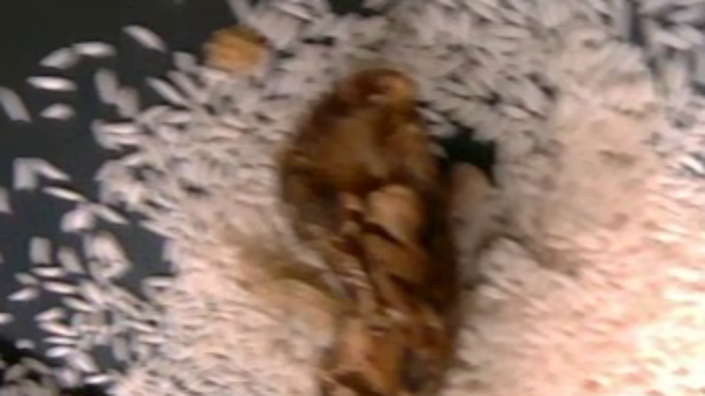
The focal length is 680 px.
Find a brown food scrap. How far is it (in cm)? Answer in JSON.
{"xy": [237, 46], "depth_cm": 12.2}
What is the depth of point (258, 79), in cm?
12.4
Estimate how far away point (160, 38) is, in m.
0.12
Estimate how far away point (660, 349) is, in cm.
13.7
